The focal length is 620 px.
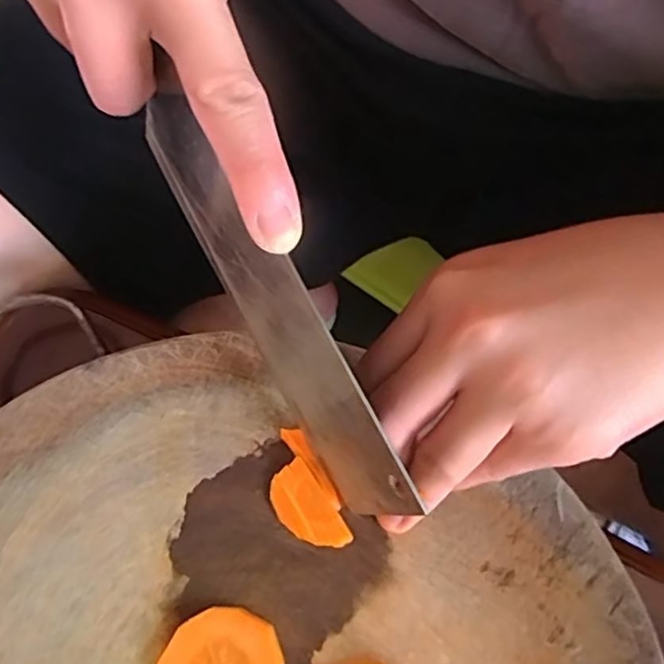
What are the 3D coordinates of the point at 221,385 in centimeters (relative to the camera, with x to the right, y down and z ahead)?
(-4.8, 2.3, 27.0)

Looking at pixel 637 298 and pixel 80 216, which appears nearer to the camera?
pixel 637 298

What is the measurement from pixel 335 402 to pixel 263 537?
0.081 metres

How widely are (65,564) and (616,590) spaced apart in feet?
0.736

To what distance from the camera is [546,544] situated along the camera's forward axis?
25.1 cm

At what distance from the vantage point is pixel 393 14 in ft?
1.132

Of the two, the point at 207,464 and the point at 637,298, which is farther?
the point at 207,464

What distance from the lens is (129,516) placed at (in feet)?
0.837

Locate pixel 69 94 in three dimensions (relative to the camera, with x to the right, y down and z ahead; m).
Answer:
(-0.147, -0.133, 0.350)

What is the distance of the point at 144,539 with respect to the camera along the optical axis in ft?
0.831

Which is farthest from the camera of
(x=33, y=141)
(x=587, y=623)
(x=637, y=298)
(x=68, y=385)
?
(x=33, y=141)

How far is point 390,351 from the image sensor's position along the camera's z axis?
221 mm

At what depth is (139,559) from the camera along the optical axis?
252 mm

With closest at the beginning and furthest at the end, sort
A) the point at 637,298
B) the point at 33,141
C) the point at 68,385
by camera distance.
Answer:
the point at 637,298 → the point at 68,385 → the point at 33,141

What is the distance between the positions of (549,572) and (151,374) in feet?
0.615

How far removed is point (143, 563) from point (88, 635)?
34mm

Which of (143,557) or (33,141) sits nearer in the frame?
(143,557)

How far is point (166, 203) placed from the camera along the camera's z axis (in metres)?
0.392

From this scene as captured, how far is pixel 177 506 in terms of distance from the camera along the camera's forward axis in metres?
0.257

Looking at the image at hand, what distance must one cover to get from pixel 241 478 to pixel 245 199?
12.7 centimetres

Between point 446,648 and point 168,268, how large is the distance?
0.918 feet

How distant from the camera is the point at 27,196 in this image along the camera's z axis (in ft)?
1.132

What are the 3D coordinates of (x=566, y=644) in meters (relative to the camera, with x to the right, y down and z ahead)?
(0.093, 0.124, 0.240)
